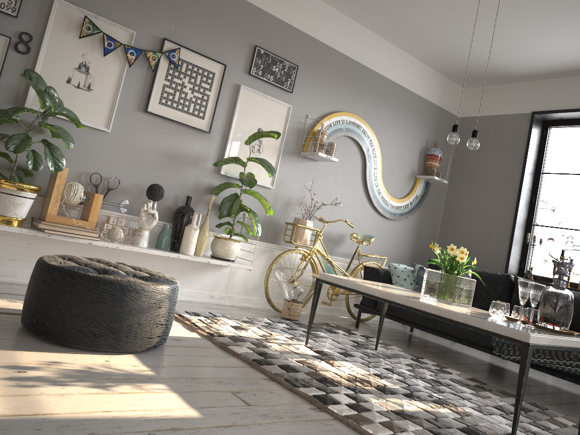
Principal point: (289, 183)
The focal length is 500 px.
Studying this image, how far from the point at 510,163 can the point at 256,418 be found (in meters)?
4.72

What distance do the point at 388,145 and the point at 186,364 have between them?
149 inches

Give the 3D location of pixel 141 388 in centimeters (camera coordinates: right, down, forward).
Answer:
(-58, 80, 195)

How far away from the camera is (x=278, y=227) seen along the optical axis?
4715 millimetres

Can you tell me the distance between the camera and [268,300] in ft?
14.5

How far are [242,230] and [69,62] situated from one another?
76.5 inches

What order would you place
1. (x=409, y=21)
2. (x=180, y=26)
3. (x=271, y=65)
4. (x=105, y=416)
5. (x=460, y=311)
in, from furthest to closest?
(x=409, y=21) → (x=271, y=65) → (x=180, y=26) → (x=460, y=311) → (x=105, y=416)

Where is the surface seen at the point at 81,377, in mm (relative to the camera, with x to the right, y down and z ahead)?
(-799, 746, 1924)

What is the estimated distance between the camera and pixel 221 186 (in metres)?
4.21

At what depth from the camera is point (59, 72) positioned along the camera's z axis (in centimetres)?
348

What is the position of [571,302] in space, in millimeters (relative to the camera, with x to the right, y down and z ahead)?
(1488, 631, 2646)

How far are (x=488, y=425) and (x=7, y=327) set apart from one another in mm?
2336

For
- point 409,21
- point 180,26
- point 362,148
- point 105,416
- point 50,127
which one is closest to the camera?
point 105,416

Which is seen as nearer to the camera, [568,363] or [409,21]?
[568,363]

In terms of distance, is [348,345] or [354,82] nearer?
[348,345]

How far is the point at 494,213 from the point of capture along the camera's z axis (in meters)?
5.68

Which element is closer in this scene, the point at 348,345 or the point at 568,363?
the point at 568,363

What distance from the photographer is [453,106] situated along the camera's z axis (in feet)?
20.5

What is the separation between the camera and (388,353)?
367 centimetres

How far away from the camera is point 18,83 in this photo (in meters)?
3.35

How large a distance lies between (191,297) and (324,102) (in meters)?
2.25

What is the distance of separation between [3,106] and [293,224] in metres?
2.44

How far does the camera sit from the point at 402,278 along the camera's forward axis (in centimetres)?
459
